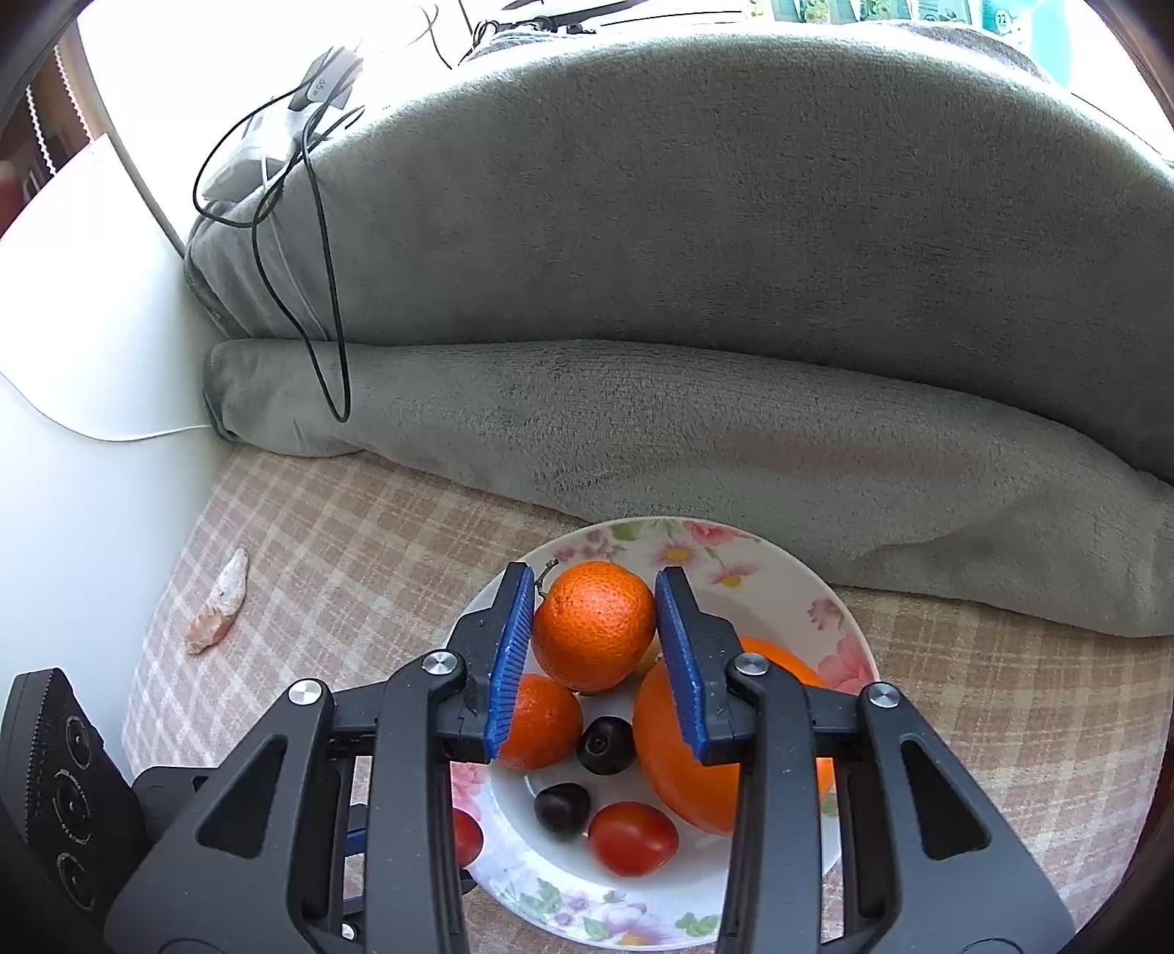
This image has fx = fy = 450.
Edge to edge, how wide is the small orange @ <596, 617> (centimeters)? 2.9 cm.
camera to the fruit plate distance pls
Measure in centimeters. 16.8 cm.
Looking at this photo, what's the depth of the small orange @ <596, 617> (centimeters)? 10.6 cm.
